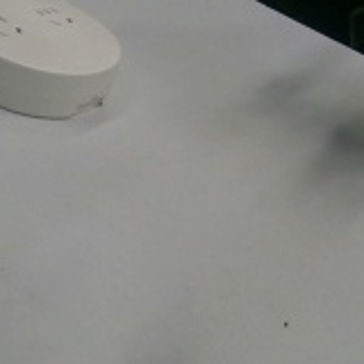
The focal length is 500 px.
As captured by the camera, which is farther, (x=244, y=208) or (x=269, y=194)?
(x=269, y=194)

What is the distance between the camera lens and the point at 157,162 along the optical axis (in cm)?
28.9

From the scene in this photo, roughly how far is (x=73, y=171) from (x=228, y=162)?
10.6 cm

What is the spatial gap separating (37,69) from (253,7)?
1.235ft

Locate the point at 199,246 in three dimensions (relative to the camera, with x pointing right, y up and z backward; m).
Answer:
(0.008, -0.032, -0.247)

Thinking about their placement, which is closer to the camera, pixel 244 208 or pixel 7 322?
pixel 7 322

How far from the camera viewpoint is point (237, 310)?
225mm

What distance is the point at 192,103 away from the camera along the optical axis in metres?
0.358

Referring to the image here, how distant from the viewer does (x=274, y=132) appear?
36.9 cm

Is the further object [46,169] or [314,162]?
[314,162]

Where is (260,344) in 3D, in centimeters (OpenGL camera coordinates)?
(3.3, -7.0, -21.5)

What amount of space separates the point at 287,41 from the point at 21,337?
43.8 cm

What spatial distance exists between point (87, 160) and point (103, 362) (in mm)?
120

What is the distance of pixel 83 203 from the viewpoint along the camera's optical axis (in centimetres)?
23.8

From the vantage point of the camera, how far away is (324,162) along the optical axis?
0.363 meters

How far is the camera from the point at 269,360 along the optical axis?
0.210 meters

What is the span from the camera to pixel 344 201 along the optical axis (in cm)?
33.4

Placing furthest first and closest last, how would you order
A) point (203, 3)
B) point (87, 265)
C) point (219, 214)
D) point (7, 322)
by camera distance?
point (203, 3)
point (219, 214)
point (87, 265)
point (7, 322)

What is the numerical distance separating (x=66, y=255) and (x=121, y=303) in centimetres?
3.2

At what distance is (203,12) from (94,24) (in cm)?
20.8

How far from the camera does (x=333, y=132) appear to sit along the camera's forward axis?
406 mm

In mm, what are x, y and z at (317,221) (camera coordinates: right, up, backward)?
(78, -24, -304)

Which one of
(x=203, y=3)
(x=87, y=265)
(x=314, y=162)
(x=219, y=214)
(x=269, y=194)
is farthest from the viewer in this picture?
(x=203, y=3)
